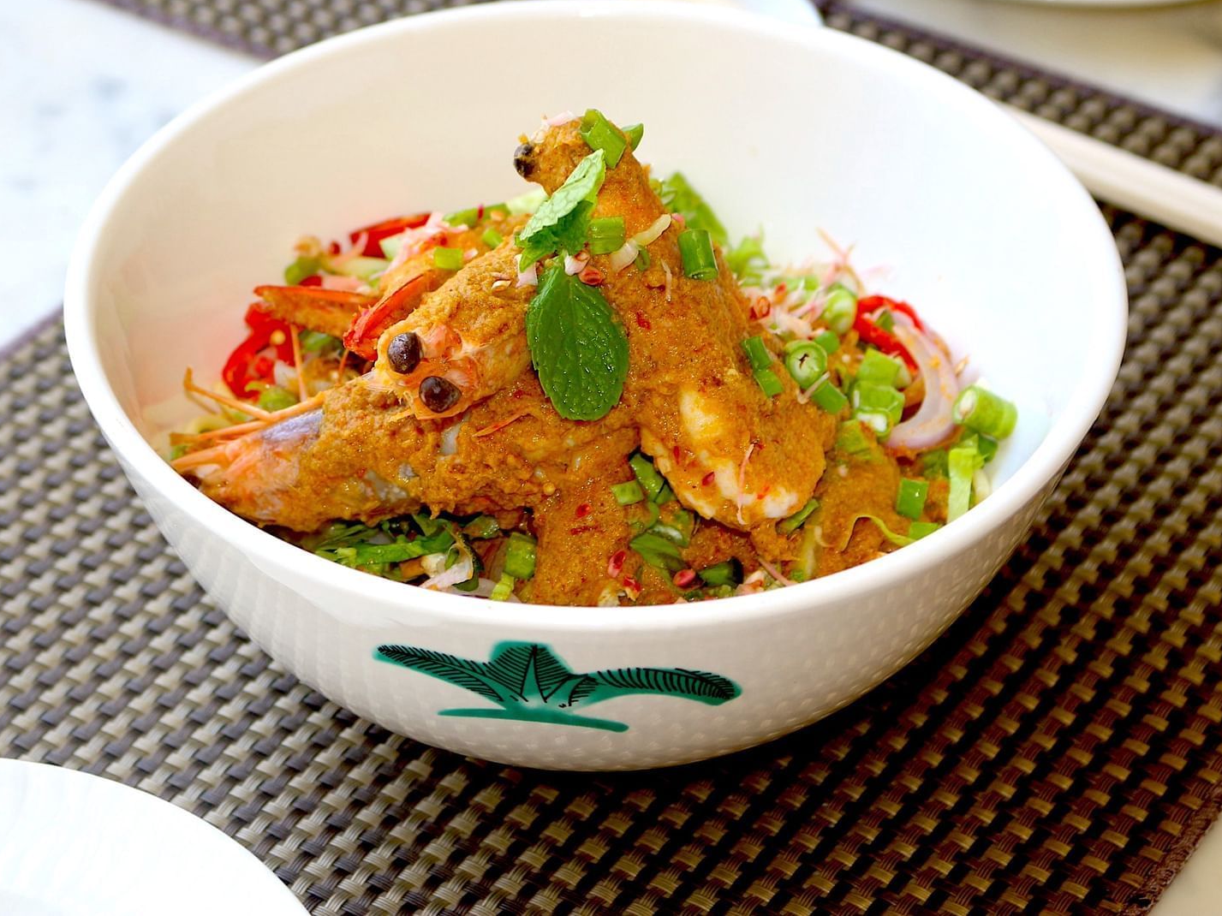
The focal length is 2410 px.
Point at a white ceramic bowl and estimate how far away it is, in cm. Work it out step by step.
Position in the image: (750, 166)
Edges: (73, 342), (1123, 334)
Apparent size = √((1123 − 73)² + (342 − 334)²) = 1050 px
Real size ≈ 19.8 cm
Distance from the camera = focal length × real size / apparent size = 2410 × 19.8 / 1050 = 45.4 cm
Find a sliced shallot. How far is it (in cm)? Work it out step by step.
Position in the image: (934, 391)
Edges: (909, 318), (928, 448)
Apparent size = √((928 − 909)² + (448 − 318)²) = 131 px
Real size ≈ 2.4 cm
Distance from the camera = focal length × real size / apparent size = 2410 × 2.4 / 131 = 44.2 cm
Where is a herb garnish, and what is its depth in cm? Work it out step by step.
Position in the image: (577, 346)
Edges: (552, 197), (595, 419)
Apparent size = √((595 − 552)² + (419 − 197)²) = 226 px
Real size ≈ 3.7 cm
Distance from the camera = focal length × real size / apparent size = 2410 × 3.7 / 226 = 39.5 cm
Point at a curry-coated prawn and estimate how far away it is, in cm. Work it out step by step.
Position in the image: (401, 460)
Edges: (196, 472), (634, 438)
Apparent size = √((634 − 196)² + (472 − 438)²) = 439 px
Real size ≈ 7.5 cm
Distance from the camera = focal length × real size / apparent size = 2410 × 7.5 / 439 = 41.2 cm
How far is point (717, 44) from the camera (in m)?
0.480
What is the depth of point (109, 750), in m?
0.433
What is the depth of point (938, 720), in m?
0.429
